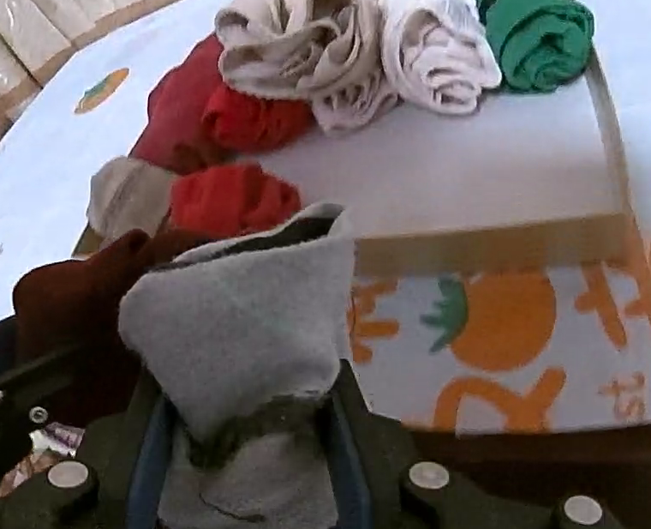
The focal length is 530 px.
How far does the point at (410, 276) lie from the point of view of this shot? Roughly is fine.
234 mm.
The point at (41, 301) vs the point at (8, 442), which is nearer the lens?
It's the point at (8, 442).
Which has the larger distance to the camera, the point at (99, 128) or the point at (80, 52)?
It would be the point at (80, 52).
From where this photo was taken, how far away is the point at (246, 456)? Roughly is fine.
Roughly 97 mm.
